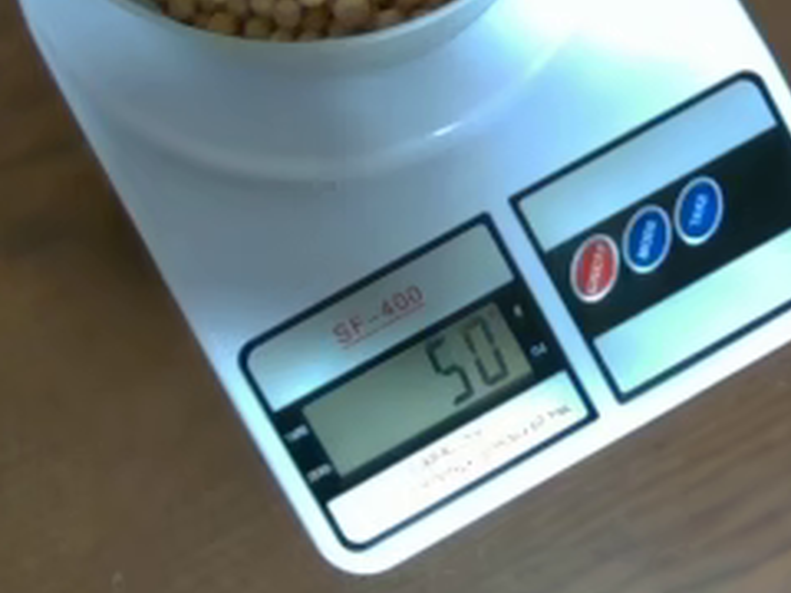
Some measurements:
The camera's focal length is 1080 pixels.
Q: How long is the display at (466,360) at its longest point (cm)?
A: 5.1 centimetres.
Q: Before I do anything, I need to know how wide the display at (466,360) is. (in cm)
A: 1.8 centimetres.
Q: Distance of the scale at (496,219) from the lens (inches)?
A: 9.9 inches.
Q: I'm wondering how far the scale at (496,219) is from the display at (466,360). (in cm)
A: 3.4 centimetres.
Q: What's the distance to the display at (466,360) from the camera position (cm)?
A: 25.2 centimetres.
